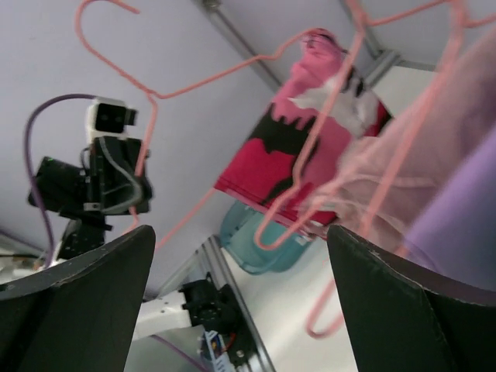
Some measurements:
1. left or right of the jaws: the trousers @ column 303, row 146
Right.
2. The trousers @ column 303, row 146: how far in front of the fingers, along the direction the hand points?
21.4 cm.
